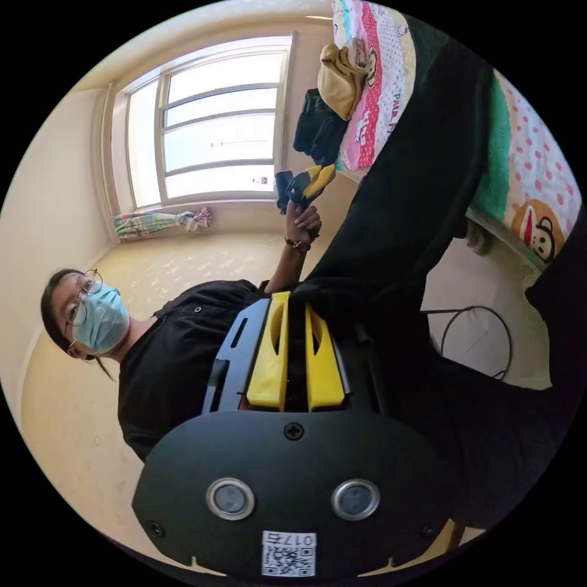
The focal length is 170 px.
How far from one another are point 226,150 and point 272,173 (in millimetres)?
508

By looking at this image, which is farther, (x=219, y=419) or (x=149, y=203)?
(x=149, y=203)

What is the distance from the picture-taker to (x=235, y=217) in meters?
1.469

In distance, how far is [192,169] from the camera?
1.261 metres

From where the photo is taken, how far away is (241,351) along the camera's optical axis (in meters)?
0.077

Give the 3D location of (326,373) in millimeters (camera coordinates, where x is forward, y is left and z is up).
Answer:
(68, -15, -31)

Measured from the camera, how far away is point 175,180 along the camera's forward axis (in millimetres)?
1314

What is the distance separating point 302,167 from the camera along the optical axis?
3.855 ft

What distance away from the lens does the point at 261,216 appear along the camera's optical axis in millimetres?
1479

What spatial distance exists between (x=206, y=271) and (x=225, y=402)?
1.178m

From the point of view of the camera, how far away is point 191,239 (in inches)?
56.46

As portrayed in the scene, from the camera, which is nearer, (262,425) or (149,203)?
(262,425)

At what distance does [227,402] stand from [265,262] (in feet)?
3.812

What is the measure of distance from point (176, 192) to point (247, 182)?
0.833 meters

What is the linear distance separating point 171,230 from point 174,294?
1005 mm

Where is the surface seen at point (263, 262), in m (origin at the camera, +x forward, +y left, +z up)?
(1.161, 0.193, 0.253)

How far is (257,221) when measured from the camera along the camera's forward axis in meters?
1.506

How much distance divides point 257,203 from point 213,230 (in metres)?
0.522

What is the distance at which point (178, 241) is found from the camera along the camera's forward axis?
1.412 m

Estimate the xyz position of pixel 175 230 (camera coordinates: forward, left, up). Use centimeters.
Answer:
(144.9, 118.6, 70.9)

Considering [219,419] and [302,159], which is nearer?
[219,419]
